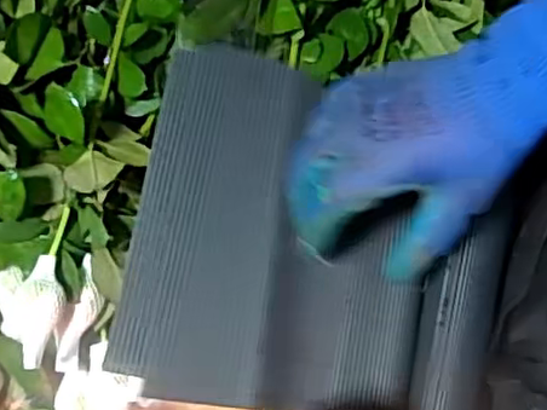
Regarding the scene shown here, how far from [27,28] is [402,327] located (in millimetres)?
344

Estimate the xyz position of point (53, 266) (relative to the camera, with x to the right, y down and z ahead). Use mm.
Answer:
(-159, 46, 537)

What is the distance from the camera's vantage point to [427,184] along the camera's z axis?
385mm

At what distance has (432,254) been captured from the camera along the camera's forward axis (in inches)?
16.36

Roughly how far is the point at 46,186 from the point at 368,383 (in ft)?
0.942

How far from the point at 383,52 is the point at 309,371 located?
265 millimetres

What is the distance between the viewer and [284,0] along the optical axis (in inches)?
20.86

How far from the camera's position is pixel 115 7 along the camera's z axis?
589 mm

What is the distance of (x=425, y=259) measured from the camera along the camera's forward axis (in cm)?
41.8

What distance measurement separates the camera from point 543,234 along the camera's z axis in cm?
48.3

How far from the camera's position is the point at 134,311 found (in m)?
0.443

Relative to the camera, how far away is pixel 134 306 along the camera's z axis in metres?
0.444

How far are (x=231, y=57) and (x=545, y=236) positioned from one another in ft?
0.778

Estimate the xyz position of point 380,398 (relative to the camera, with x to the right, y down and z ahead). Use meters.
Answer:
(0.072, 0.130, 0.477)

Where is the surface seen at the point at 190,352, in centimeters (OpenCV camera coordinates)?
(-4.9, 8.9, 43.3)

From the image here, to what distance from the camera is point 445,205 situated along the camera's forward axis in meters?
0.393
